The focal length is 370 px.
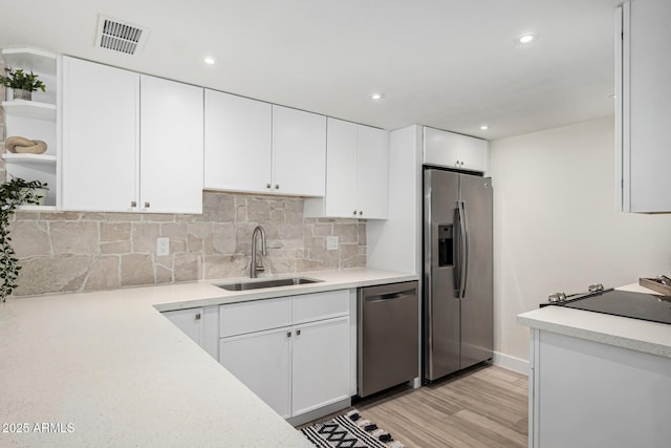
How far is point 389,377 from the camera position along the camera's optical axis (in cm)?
297

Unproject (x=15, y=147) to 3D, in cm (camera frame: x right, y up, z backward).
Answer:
(-173, 41, -199)

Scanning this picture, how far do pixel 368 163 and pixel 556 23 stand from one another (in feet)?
6.17

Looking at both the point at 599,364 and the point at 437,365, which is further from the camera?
the point at 437,365

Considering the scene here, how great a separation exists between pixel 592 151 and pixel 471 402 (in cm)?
232

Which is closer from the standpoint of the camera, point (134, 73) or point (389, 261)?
point (134, 73)

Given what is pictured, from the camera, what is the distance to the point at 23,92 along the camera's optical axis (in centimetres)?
197

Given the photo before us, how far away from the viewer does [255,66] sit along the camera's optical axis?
2143 mm

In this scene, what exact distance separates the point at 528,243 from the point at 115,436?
11.9ft

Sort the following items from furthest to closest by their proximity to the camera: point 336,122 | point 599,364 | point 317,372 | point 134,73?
point 336,122 → point 317,372 → point 134,73 → point 599,364

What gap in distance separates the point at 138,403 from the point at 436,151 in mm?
3103

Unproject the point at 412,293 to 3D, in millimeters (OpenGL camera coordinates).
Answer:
(662, -594, -3164)

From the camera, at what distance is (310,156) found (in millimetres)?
2992

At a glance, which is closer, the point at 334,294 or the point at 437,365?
the point at 334,294

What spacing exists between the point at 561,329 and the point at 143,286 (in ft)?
7.99

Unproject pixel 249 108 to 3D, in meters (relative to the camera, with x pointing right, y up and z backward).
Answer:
(-0.62, 0.83, -2.66)

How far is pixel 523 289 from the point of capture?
3.58 metres

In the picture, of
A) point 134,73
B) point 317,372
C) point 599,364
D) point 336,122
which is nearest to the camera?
point 599,364

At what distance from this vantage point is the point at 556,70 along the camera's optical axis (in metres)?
2.16

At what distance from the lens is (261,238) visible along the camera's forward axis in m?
3.03

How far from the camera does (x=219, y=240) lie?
2.85m

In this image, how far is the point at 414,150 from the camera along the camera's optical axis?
328 cm

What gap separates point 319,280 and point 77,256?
1.62 m
